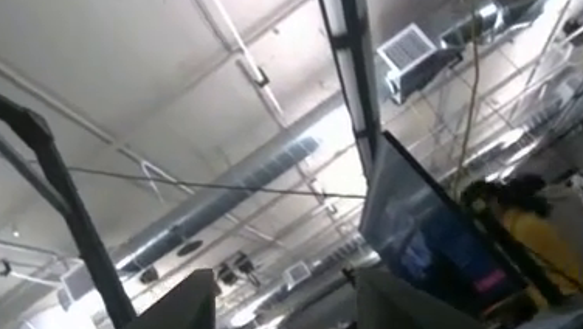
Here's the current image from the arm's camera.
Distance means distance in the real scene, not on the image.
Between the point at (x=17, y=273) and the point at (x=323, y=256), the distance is 2.77 m.
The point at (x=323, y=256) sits 4.99 m from the camera.
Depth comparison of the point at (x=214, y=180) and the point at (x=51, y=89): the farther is the point at (x=214, y=180).
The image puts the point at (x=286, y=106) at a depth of 3.76 m.
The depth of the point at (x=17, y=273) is 3.51 m.
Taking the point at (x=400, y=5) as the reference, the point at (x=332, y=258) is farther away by 1.32 m.
